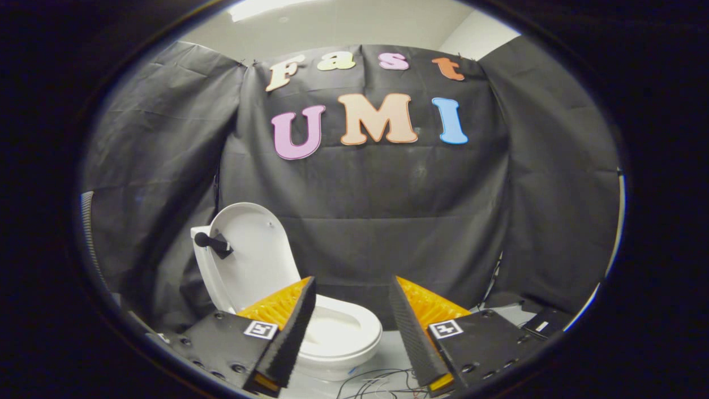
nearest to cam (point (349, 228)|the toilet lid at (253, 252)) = toilet lid at (253, 252)
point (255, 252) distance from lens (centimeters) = 54.6
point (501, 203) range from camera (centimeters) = 75.4
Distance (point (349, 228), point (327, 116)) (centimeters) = 61.7
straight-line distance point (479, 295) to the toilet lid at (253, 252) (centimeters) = 118.5
